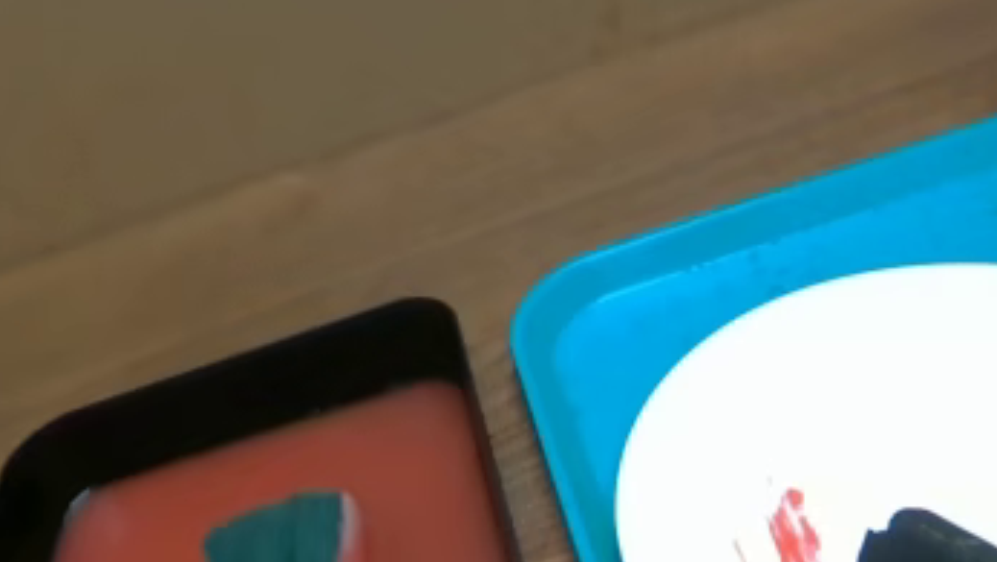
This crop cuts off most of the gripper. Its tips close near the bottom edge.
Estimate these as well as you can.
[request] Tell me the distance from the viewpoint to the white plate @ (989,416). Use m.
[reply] Its depth is about 0.281 m.
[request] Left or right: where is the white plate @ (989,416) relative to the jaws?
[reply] I'd say right.
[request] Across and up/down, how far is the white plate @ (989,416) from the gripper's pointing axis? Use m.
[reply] It's 0.174 m to the right and 0.105 m down in the gripper's frame.
